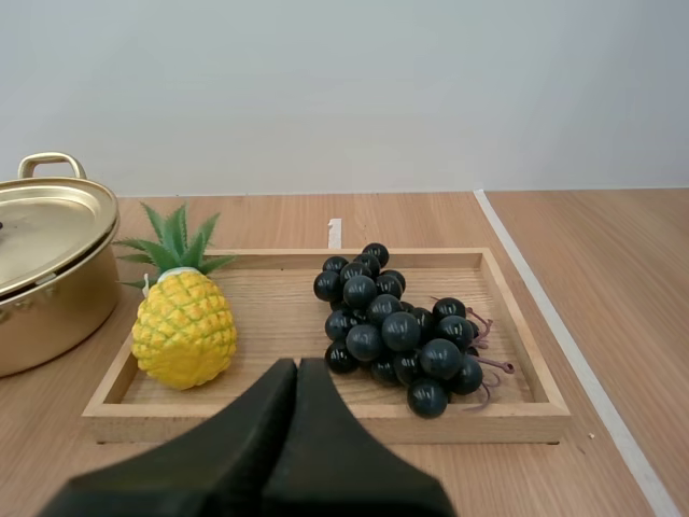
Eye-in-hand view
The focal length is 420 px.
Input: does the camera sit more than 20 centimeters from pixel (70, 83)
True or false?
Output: True
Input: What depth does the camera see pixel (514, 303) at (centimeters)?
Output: 29.4 centimeters
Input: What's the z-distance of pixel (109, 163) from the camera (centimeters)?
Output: 46.5 centimeters
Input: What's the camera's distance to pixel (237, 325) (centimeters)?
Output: 30.0 centimeters
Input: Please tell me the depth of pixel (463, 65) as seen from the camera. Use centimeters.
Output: 40.7 centimeters
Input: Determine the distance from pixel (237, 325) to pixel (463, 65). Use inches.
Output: 12.8 inches
